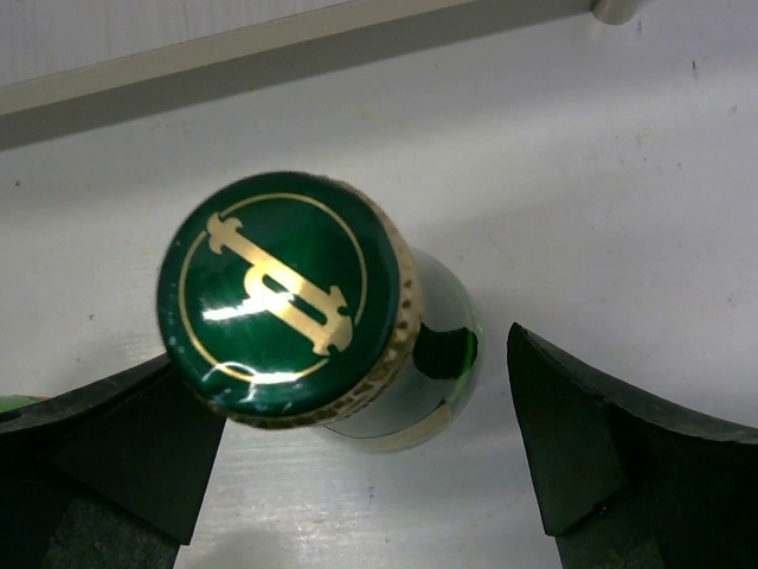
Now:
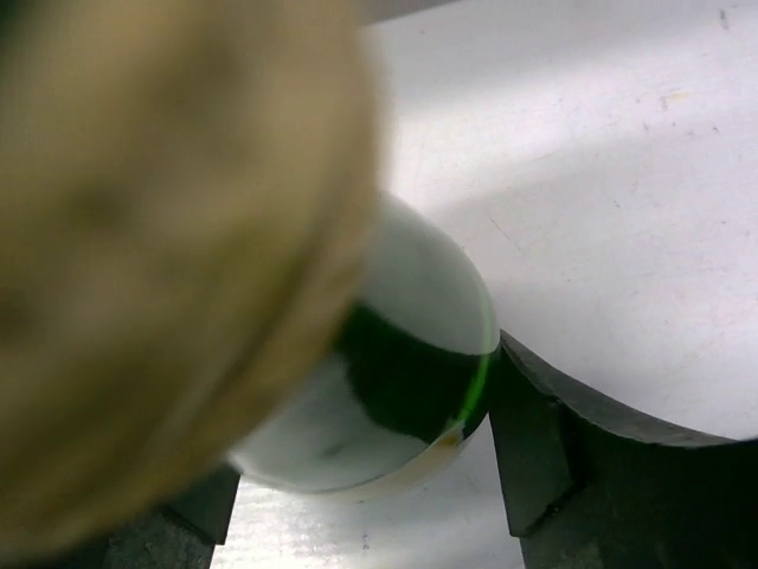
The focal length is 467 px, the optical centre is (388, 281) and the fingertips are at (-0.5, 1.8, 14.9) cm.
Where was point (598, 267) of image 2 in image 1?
[574, 278]
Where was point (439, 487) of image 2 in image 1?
[433, 453]
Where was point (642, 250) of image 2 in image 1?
[611, 266]
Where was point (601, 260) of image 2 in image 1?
[576, 272]
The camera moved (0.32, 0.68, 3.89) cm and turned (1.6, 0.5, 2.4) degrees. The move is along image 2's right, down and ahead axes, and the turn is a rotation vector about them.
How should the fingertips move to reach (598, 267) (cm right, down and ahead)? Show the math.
Match in image 1: (574, 278)
Lens distortion: small
Corrected for the turn = (574, 278) rotated by (-1.6, -0.5, -2.4) degrees = (569, 283)
Parallax in x = 569 - 598 = -29 px
Pixels from centre = 569 - 388 = 181 px
Depth = (focal length * move right - pixels from centre * move ahead) / parallax = (467 * 0.32 - 181 * 3.89) / (-29) = (149.44 - 704.09) / (-29) = -554.65 / (-29) = 19.1 cm
Right of the camera = (x - centre x) * depth / focal length = (598 - 388) * 19.1 / 467 = 8.6 cm
Down from the camera = (y - centre y) * depth / focal length = (267 - 281) * 19.1 / 467 = -0.6 cm
Offset = (right, down, depth) - fingertips = (8.6, -0.6, 19.1) - (-0.5, 1.8, 14.9) = (9.1, -2.4, 4.2) cm
Between the fingers? no
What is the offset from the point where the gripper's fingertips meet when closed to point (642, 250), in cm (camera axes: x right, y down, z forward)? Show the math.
Match in image 1: (611, 266)
Lens distortion: small
Corrected for the turn = (611, 266) rotated by (-1.6, -0.5, -2.4) degrees = (605, 270)
Parallax in x = 605 - 642 = -37 px
Pixels from centre = 605 - 388 = 217 px
Depth = (focal length * move right - pixels from centre * move ahead) / parallax = (467 * 0.32 - 217 * 3.89) / (-37) = (149.44 - 844.13) / (-37) = -694.69 / (-37) = 18.8 cm
Right of the camera = (x - centre x) * depth / focal length = (642 - 388) * 18.8 / 467 = 10.2 cm
Down from the camera = (y - centre y) * depth / focal length = (250 - 281) * 18.8 / 467 = -1.2 cm
Offset = (right, down, depth) - fingertips = (10.2, -1.2, 18.8) - (-0.5, 1.8, 14.9) = (10.7, -3.0, 3.9) cm
Between the fingers? no
